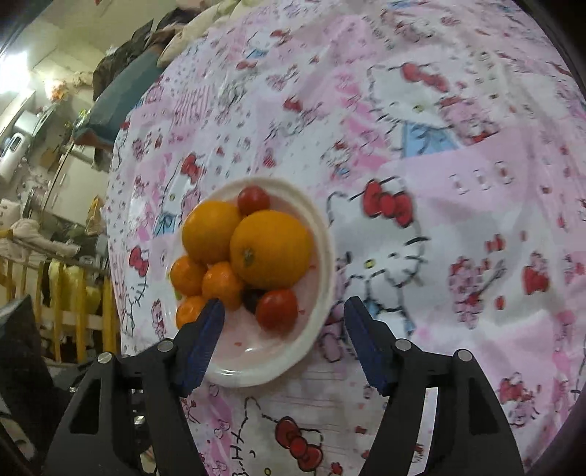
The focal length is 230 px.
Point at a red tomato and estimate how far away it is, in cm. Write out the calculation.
Pixel: (253, 199)
Endpoints: (237, 204), (268, 194)
Span in pixels = √((268 - 237)² + (204 - 194)²) = 33 px
True span ≈ 3.0 cm
Distance from the camera = focal length × true span / span in pixels = 230 × 3.0 / 33 = 20.9 cm
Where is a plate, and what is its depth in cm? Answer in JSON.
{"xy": [247, 357], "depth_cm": 17.7}
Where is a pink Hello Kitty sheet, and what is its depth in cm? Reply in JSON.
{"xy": [432, 124], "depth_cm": 14.3}
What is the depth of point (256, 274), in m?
0.16
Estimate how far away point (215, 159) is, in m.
0.27
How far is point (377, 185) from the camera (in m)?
0.16
